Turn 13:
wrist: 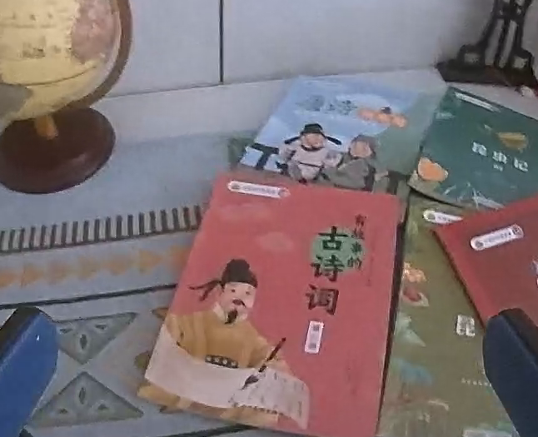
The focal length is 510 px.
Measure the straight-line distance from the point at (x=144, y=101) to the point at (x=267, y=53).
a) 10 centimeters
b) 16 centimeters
b)
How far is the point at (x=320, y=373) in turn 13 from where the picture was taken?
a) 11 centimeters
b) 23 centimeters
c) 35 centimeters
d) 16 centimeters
c)
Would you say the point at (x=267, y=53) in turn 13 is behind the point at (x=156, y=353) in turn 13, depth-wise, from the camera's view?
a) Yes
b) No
a)
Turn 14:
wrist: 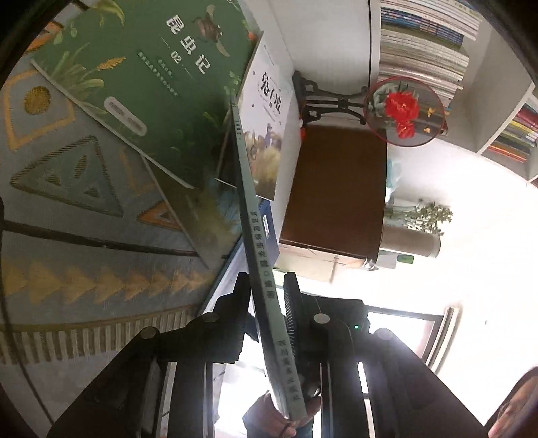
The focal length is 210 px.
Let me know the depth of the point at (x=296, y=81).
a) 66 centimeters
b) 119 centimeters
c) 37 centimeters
c)
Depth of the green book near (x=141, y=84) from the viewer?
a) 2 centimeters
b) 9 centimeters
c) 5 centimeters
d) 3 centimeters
b)
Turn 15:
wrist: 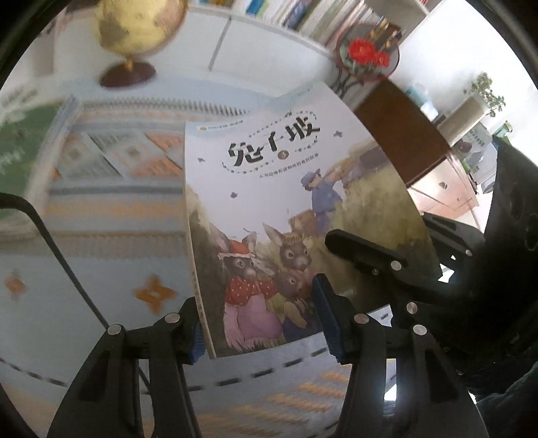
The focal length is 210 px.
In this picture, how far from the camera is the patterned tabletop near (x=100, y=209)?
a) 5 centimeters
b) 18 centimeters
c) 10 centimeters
b)
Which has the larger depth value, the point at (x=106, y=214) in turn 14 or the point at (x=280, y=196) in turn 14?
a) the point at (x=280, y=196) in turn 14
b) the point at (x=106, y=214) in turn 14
a)
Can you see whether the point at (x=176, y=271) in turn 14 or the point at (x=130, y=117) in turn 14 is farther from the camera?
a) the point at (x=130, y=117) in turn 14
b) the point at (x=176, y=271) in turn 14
b)
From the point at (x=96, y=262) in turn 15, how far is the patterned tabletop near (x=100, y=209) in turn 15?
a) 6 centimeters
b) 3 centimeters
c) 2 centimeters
a)
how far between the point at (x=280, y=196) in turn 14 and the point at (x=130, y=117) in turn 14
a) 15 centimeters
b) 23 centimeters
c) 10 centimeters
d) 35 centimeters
d)
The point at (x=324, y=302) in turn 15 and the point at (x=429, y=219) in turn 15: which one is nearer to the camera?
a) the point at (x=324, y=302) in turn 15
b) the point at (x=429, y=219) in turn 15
a)
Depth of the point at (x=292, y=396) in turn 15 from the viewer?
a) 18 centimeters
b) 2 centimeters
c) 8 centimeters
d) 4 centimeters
a)
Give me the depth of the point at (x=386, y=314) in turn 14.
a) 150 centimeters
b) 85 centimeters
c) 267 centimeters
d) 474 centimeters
a)
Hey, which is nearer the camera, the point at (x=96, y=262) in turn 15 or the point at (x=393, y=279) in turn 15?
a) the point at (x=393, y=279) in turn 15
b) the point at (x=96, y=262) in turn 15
a)
